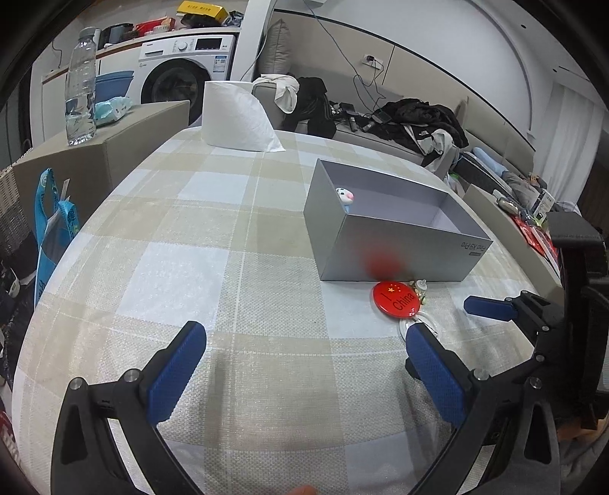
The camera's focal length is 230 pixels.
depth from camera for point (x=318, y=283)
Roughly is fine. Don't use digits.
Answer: Eighteen centimetres.
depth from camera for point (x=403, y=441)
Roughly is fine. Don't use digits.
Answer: Ten centimetres.
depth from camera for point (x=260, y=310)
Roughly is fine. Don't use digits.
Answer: Fifteen centimetres.
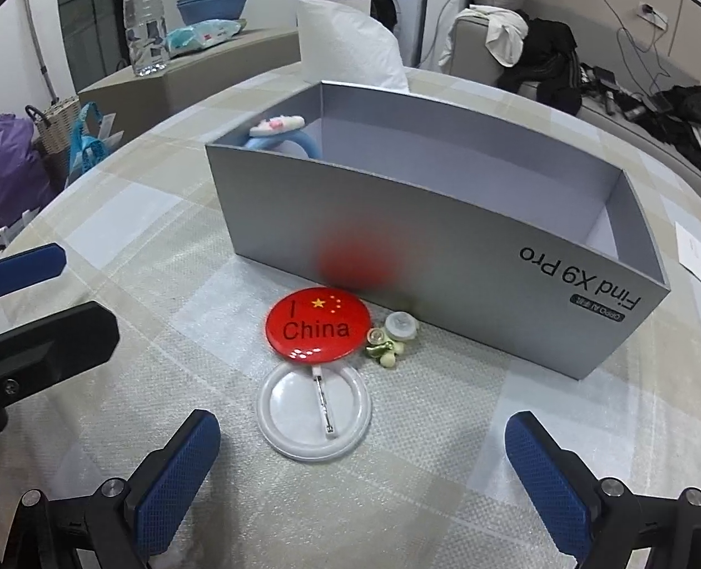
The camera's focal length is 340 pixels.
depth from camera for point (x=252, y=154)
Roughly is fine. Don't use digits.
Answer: Twelve centimetres.
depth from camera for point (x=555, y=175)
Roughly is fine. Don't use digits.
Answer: Fifteen centimetres.
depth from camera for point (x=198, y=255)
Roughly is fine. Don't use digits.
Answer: Seventeen centimetres.
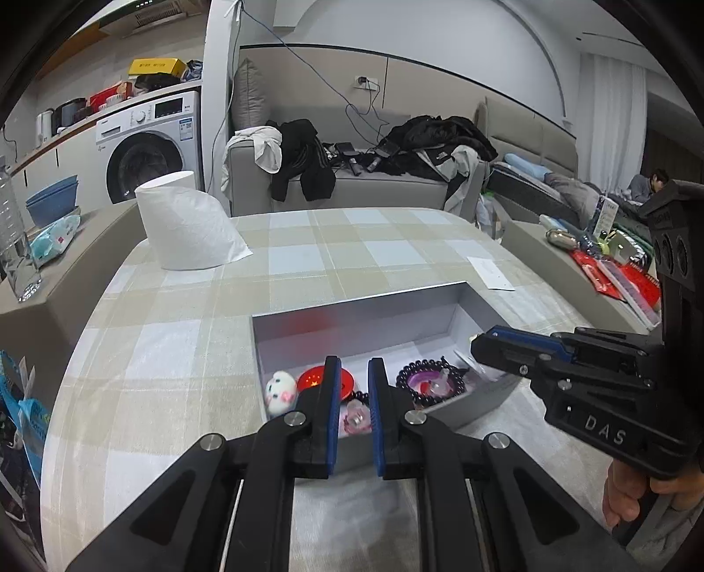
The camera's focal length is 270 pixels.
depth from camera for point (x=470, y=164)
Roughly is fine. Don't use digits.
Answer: One hundred eighteen centimetres.
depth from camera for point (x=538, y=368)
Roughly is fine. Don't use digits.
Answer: Ten centimetres.
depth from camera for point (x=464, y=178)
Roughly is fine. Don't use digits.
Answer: One hundred twenty-four centimetres.
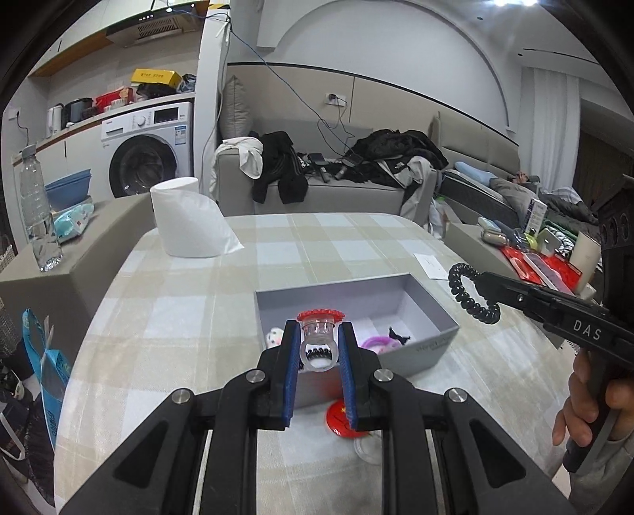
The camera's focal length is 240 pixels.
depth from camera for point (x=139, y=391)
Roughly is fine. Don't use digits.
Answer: Seventeen centimetres.
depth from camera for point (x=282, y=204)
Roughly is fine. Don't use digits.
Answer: One hundred twenty centimetres.
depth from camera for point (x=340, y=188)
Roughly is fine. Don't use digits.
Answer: One hundred twenty-four centimetres.
